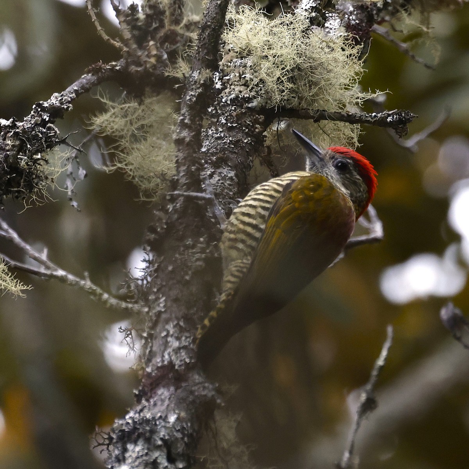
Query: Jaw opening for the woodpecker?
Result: 6.1 centimetres
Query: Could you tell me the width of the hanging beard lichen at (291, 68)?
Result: 8.0 centimetres
